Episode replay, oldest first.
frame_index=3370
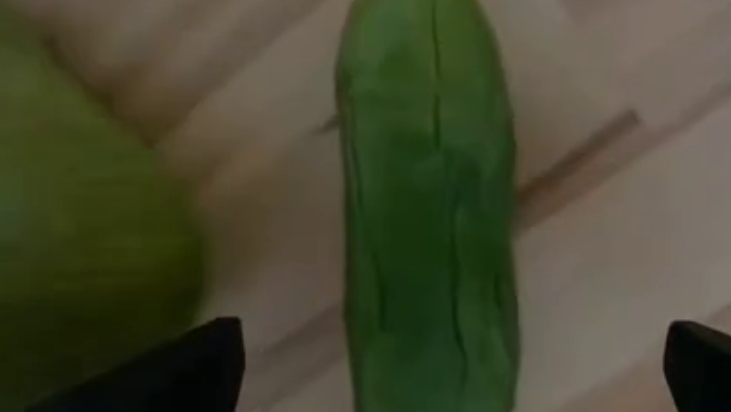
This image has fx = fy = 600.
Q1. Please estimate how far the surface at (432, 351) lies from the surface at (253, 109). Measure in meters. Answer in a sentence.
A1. A straight line from the surface at (432, 351) to the surface at (253, 109) would be 0.070 metres long.

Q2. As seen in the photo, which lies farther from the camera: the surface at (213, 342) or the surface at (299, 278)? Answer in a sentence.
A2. Of the two, the surface at (213, 342) and the surface at (299, 278), the farther is the surface at (299, 278).

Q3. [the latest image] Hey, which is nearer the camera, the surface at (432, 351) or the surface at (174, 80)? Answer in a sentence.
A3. The surface at (432, 351) and the surface at (174, 80) differ in depth, and the closer of them is the surface at (432, 351).

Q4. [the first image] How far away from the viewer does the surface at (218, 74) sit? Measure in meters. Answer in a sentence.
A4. The range from the camera to the surface at (218, 74) is 0.142 metres.

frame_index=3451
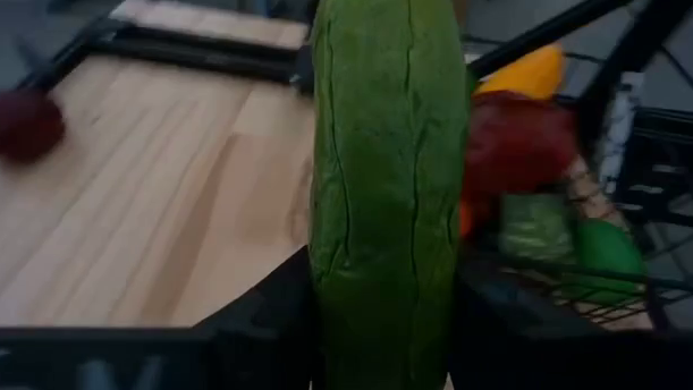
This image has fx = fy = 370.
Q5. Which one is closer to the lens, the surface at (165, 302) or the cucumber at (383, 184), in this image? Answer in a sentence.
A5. Comparing the surface at (165, 302) with the cucumber at (383, 184), the nearer to the camera is the cucumber at (383, 184).

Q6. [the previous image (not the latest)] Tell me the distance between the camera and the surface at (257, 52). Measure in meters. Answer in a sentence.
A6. Relative to the camera, the surface at (257, 52) sits at a depth of 0.140 metres.

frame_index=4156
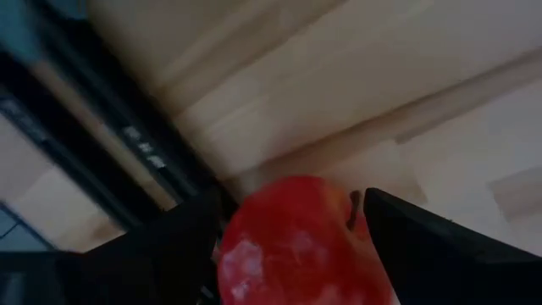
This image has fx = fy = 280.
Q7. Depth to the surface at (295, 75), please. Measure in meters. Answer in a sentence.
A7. Judging by eye, the surface at (295, 75) is 0.135 metres from the camera.

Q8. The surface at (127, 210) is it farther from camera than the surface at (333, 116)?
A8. Yes

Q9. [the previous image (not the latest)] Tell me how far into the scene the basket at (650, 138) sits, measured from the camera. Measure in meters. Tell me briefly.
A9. The basket at (650, 138) sits 0.525 metres from the camera.

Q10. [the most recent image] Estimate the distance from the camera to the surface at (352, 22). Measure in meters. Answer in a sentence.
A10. From where the picture was taken, the surface at (352, 22) is about 0.119 metres away.

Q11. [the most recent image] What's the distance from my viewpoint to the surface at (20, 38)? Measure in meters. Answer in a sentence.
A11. From the lens, the surface at (20, 38) is about 0.148 metres away.

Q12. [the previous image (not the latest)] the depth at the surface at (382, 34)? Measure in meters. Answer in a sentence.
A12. The distance from the camera to the surface at (382, 34) comes out to 0.073 metres.

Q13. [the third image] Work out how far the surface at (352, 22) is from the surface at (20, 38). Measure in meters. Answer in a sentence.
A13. The distance from the surface at (352, 22) to the surface at (20, 38) is 0.174 metres.

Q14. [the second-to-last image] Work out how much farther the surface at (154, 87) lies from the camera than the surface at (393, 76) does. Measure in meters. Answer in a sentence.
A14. The distance from the camera to the surface at (154, 87) exceeds that to the surface at (393, 76) by 0.433 metres.

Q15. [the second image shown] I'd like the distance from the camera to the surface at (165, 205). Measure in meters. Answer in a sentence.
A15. From the lens, the surface at (165, 205) is about 0.383 metres away.

